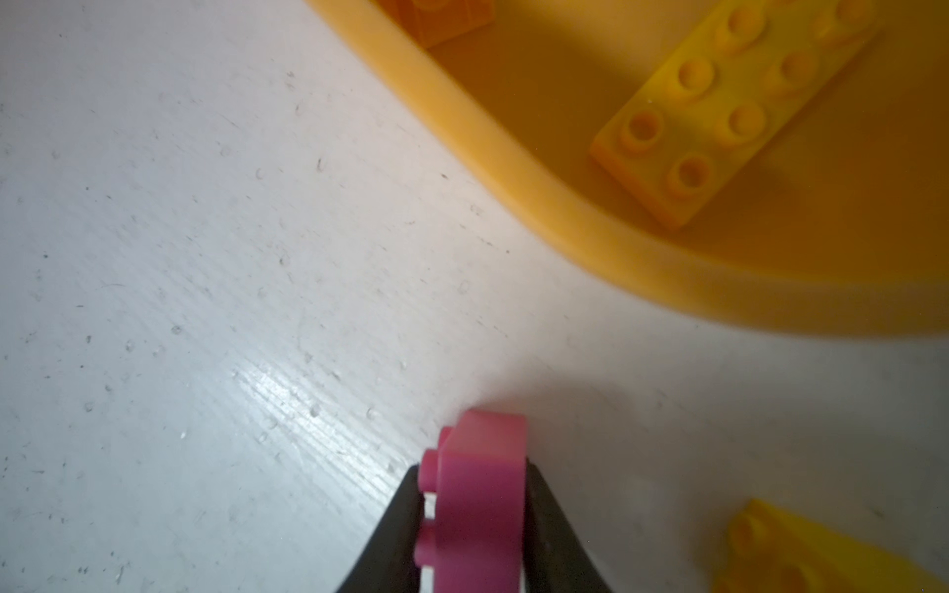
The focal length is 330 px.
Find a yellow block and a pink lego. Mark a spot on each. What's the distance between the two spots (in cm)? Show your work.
Yellow block: pixel (766, 50), depth ~ 8.2 cm
Pink lego: pixel (469, 544), depth ~ 7.2 cm
Offset across the image ~ 13.0 cm
Depth offset = 8.2 - 7.2 = 1.0 cm
Straight-line distance = sqrt(offset across the image**2 + depth offset**2) = sqrt(13.0**2 + 1.0**2) = 13.0 cm
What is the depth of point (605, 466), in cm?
9.7
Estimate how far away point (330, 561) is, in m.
0.11
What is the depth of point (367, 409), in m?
0.11
